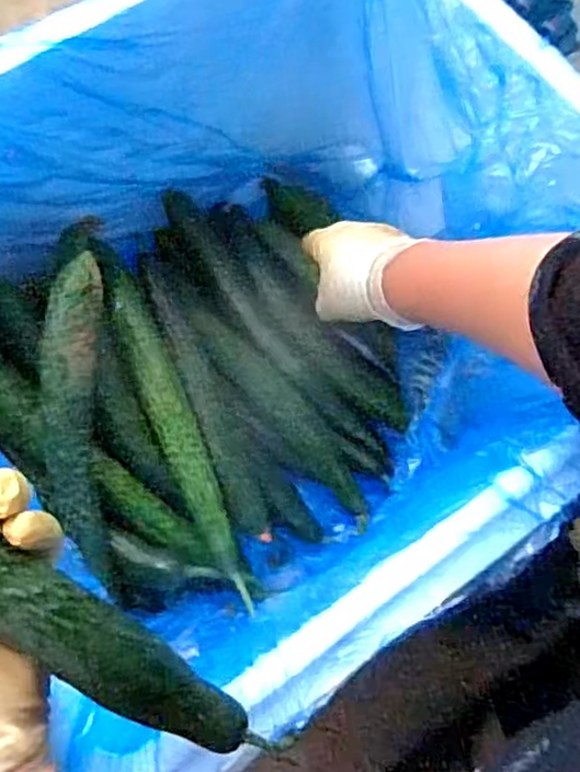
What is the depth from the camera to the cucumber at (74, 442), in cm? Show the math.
Opposite edges: (85, 248), (99, 584)
True size across the line of sight ≈ 22.9 cm
Size in the image = √((99 - 85)² + (584 - 248)²) = 336 px
Focal length ≈ 690 px
Depth = focal length · true size / size in the image = 690 · 22.9 / 336 = 47.0 cm
